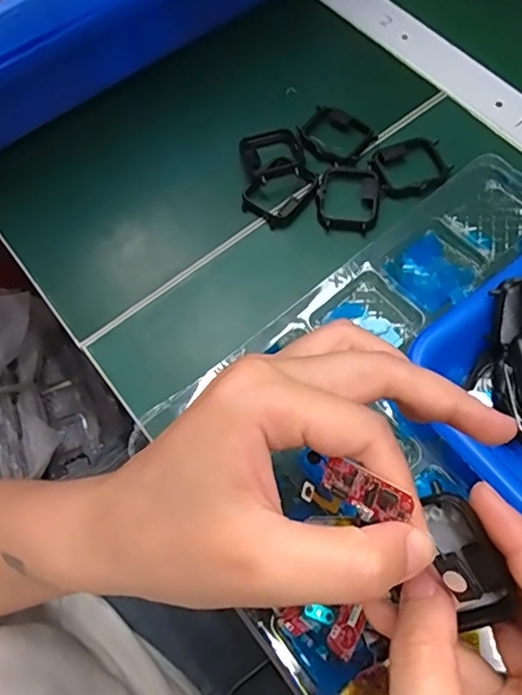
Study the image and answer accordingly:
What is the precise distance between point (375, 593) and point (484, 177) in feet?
0.893

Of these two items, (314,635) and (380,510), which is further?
(314,635)

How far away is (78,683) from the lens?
0.932 ft

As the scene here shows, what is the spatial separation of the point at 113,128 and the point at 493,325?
1.046 ft

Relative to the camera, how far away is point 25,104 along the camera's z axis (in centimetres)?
35.0

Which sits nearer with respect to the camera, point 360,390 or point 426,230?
point 360,390

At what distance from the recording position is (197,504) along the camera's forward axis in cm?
15.9

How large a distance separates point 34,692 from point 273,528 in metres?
0.173

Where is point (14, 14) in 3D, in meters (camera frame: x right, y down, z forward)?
(-0.128, -0.173, 0.283)

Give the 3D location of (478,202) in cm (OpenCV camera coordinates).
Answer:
(13.5, -9.0, 32.6)

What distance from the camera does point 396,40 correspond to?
388 mm

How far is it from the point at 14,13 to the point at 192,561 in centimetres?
28.7

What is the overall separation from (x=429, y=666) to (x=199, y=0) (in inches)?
15.80

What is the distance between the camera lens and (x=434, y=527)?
0.180 metres

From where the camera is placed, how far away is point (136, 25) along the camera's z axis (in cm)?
35.2

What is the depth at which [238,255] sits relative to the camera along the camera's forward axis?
32.9 centimetres

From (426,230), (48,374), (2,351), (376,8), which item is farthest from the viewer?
(48,374)

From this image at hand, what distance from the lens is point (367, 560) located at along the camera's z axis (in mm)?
145

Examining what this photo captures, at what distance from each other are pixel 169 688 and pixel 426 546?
0.914 ft

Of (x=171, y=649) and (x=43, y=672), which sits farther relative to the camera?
(x=171, y=649)

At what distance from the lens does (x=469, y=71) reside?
0.358 meters

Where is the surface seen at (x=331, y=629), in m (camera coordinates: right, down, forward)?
(0.031, 0.123, 0.241)

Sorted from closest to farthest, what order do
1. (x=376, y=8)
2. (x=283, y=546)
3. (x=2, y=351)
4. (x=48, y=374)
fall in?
(x=283, y=546)
(x=376, y=8)
(x=2, y=351)
(x=48, y=374)
